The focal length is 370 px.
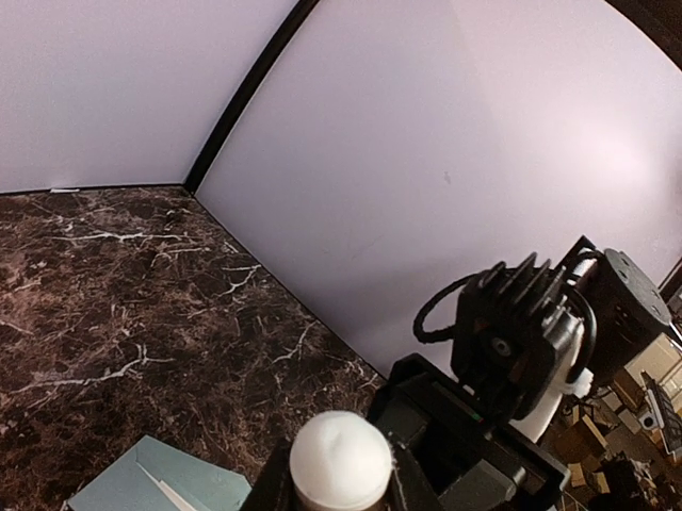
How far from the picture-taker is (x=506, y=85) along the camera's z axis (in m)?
0.613

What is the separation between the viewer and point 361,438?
65 millimetres

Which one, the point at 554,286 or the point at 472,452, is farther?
the point at 472,452

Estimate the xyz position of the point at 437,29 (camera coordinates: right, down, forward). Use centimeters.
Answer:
(22.0, -47.5, 64.0)

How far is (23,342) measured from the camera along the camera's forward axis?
0.313 metres

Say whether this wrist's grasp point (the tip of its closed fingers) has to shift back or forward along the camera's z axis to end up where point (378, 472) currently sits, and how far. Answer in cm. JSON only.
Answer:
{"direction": "back", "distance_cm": 3.1}

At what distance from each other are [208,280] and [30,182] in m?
0.393

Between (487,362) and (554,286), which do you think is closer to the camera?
(554,286)

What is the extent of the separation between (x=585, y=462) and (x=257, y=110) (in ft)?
12.567

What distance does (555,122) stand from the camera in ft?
1.935

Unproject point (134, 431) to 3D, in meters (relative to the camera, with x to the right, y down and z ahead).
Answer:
(-0.221, 0.195, 0.336)

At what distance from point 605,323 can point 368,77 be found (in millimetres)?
711

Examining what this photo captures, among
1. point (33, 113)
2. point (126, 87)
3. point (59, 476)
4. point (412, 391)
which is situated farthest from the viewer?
point (126, 87)

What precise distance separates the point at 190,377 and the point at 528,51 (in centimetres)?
82.9

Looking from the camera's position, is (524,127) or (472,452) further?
(524,127)

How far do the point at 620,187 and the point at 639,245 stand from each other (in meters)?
0.124

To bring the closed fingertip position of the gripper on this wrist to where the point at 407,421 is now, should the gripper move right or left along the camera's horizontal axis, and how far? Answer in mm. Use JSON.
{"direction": "right", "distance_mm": 29}

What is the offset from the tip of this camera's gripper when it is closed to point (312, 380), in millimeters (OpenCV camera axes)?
(-35, 157, 509)

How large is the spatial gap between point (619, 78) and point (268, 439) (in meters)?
0.901

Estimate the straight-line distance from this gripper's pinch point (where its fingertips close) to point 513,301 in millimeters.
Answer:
64

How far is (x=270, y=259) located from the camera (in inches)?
34.43

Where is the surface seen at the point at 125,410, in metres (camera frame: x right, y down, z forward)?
(-0.238, 0.176, 0.349)

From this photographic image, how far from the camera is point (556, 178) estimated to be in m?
0.608

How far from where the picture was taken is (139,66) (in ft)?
1.776

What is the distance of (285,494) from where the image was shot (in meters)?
0.067

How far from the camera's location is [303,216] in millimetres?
823

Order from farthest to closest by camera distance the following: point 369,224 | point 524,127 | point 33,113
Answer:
1. point 369,224
2. point 524,127
3. point 33,113
